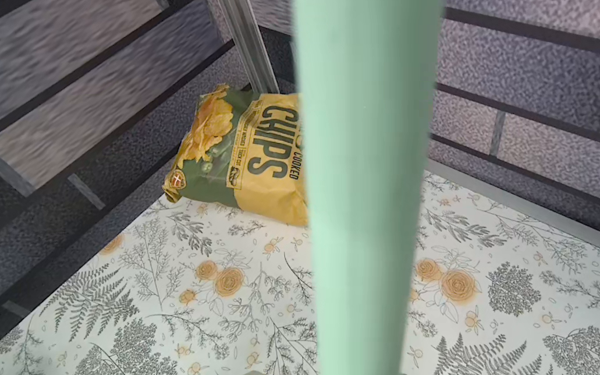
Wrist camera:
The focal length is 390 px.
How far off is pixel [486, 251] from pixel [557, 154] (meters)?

Approx. 0.137 m

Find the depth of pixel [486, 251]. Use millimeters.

Approx. 451 mm

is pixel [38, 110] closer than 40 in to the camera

Yes

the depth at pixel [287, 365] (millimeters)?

Approx. 431 mm

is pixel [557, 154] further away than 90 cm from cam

No

